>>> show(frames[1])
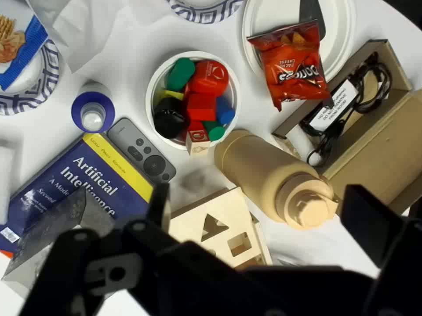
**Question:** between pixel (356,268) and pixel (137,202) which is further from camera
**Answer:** Pixel (356,268).

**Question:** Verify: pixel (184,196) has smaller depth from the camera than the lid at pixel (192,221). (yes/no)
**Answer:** No.

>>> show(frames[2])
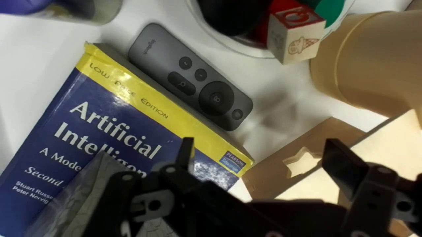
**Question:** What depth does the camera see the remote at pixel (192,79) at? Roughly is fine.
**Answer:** Approx. 25 centimetres.

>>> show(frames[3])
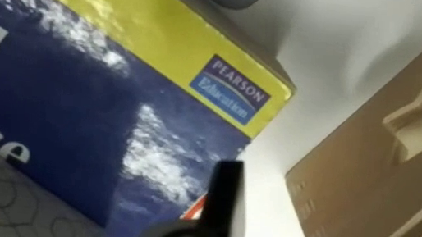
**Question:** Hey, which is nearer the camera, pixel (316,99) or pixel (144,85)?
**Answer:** Pixel (144,85).

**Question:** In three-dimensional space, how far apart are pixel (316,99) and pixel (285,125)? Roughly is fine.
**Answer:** Approx. 2 centimetres.

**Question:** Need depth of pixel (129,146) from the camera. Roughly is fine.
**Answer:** Approx. 22 centimetres.

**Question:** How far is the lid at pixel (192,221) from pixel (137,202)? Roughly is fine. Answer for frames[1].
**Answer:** Approx. 11 centimetres.

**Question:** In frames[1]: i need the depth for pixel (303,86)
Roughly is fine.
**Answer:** Approx. 55 centimetres.

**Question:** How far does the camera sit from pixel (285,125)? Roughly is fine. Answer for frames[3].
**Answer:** Approx. 27 centimetres.

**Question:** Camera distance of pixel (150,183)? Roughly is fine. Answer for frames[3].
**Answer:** Approx. 22 centimetres.

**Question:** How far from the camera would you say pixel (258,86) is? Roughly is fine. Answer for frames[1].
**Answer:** Approx. 58 centimetres.

